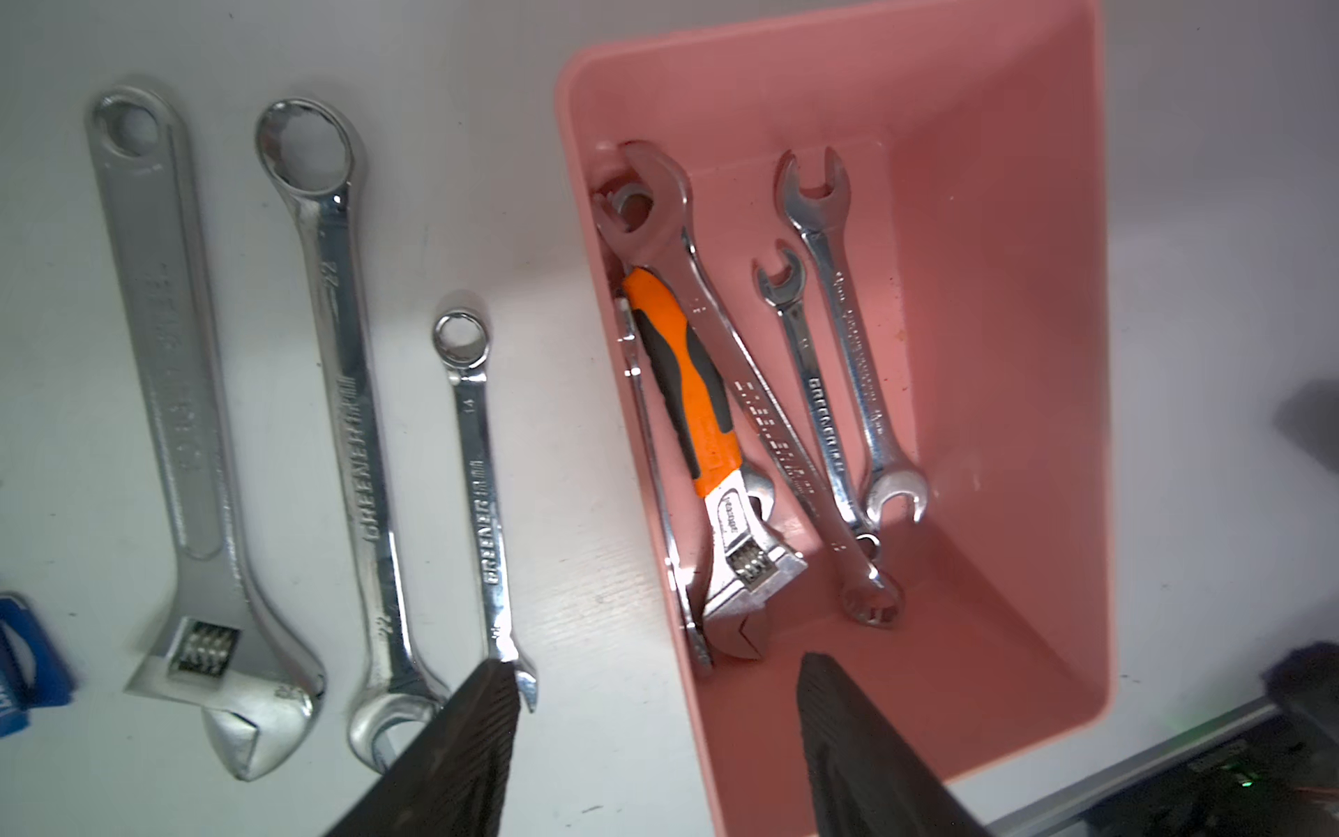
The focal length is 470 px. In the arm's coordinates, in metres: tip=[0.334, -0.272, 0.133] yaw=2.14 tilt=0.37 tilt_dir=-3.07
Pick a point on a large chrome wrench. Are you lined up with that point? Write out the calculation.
Large chrome wrench: pixel (225, 660)
Going straight down, the gripper lands at: (613, 490)
Error right in the picture ~ -0.157 m
Error up in the picture ~ -0.055 m
Picture right, in the arm's axes = (cos(yaw), sin(yaw)) = (cos(2.14), sin(2.14)) = (-0.539, 0.842)
Picture up, in the arm's axes = (-sin(yaw), cos(yaw)) = (-0.842, -0.539)
Move = error right * picture right + error up * picture up = -0.157 * (-0.539, 0.842) + (-0.055) * (-0.842, -0.539) = (0.131, -0.103) m
New position = tip + move = (0.334, -0.272) + (0.131, -0.103) = (0.465, -0.375) m
Length of the move = sqrt(0.131**2 + (-0.103)**2) = 0.167 m
Lined up (within 0.02 m)? 0.167 >= 0.02, so no
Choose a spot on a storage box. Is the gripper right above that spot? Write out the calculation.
Storage box: pixel (950, 94)
Going straight down, the gripper lands at: (613, 490)
Error right in the picture ~ 0.122 m
Error up in the picture ~ 0.146 m
Picture right, in the arm's axes = (cos(yaw), sin(yaw)) = (cos(2.14), sin(2.14)) = (-0.539, 0.842)
Picture up, in the arm's axes = (-sin(yaw), cos(yaw)) = (-0.842, -0.539)
Move = error right * picture right + error up * picture up = 0.122 * (-0.539, 0.842) + 0.146 * (-0.842, -0.539) = (-0.189, 0.024) m
New position = tip + move = (0.334, -0.272) + (-0.189, 0.024) = (0.145, -0.248) m
Length of the move = sqrt((-0.189)**2 + 0.024**2) = 0.191 m
Lined up (within 0.02 m)? 0.191 >= 0.02, so no
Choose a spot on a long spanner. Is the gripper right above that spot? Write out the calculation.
Long spanner: pixel (816, 216)
Going straight down, the gripper lands at: (613, 490)
Error right in the picture ~ 0.092 m
Error up in the picture ~ 0.114 m
Picture right, in the arm's axes = (cos(yaw), sin(yaw)) = (cos(2.14), sin(2.14)) = (-0.539, 0.842)
Picture up, in the arm's axes = (-sin(yaw), cos(yaw)) = (-0.842, -0.539)
Move = error right * picture right + error up * picture up = 0.092 * (-0.539, 0.842) + 0.114 * (-0.842, -0.539) = (-0.146, 0.016) m
New position = tip + move = (0.334, -0.272) + (-0.146, 0.016) = (0.188, -0.256) m
Length of the move = sqrt((-0.146)**2 + 0.016**2) = 0.147 m
Lined up (within 0.02 m)? 0.147 >= 0.02, so no
